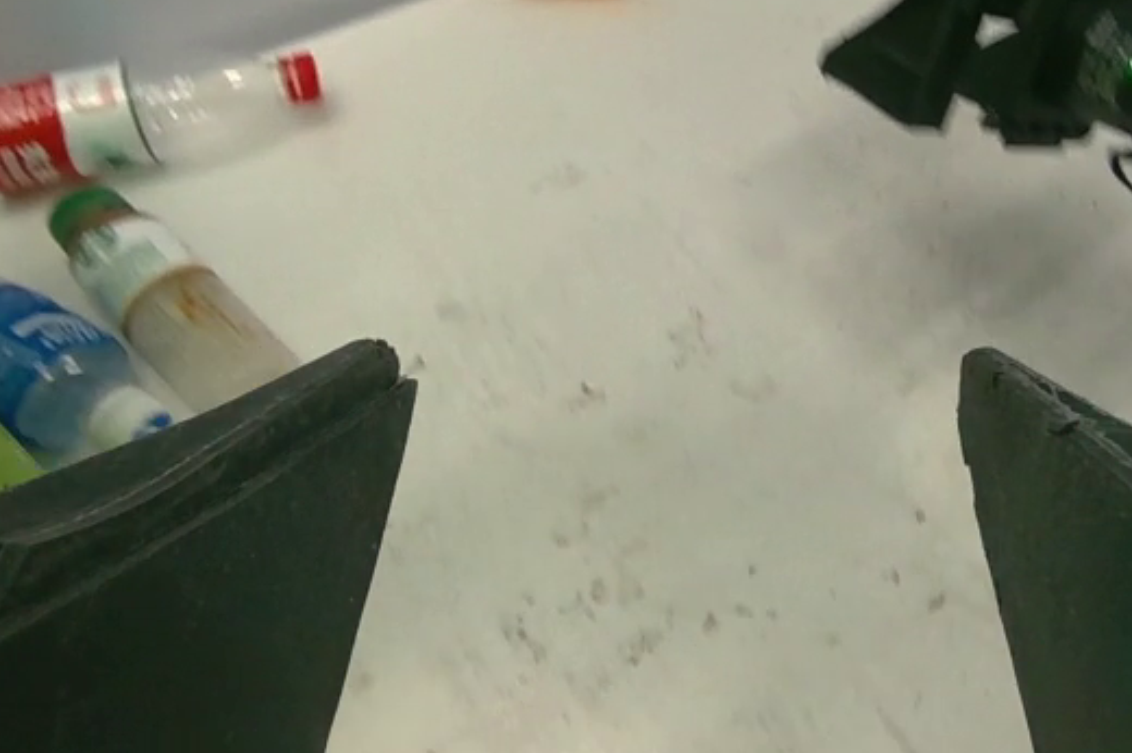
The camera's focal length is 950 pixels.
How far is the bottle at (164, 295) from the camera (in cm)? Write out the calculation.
Actual size ~ 4.9 cm
Endpoints: (124, 334), (199, 262)
Size in pixels = sqrt((199 - 124)**2 + (334 - 262)**2) = 104 px
Depth = focal length * actual size / size in pixels = 950 * 4.9 / 104 = 44.8 cm
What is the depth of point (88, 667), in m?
0.075
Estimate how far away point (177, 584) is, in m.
0.087
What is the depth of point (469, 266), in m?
0.559
